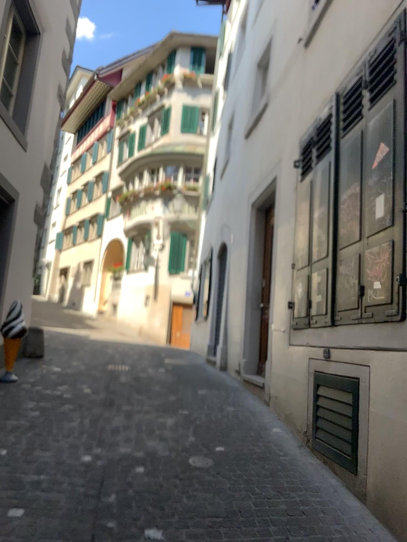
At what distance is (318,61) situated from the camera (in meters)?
4.52

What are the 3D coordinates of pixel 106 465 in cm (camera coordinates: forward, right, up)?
(323, -70, -140)

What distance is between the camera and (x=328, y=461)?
3408 mm

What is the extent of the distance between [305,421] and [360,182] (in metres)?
2.10

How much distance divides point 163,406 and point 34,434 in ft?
4.90

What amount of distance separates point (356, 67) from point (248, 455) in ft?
10.5

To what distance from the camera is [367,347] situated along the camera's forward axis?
3023mm

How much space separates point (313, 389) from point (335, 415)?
0.48 m

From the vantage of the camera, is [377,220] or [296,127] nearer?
[377,220]

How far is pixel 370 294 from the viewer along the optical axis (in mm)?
3002

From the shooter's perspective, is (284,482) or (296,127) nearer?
(284,482)

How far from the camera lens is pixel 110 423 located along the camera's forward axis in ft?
13.7

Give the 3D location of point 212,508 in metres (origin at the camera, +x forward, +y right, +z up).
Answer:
(2.72, 0.05, -1.43)

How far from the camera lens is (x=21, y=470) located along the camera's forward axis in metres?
3.02

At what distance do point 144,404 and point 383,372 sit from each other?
2847 mm

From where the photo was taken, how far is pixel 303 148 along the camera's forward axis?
4.69m

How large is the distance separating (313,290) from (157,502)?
219 cm

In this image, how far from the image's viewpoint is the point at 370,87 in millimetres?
3271

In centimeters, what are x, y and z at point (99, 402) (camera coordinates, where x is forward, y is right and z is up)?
(480, -111, -140)

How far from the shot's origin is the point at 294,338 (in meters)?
4.47
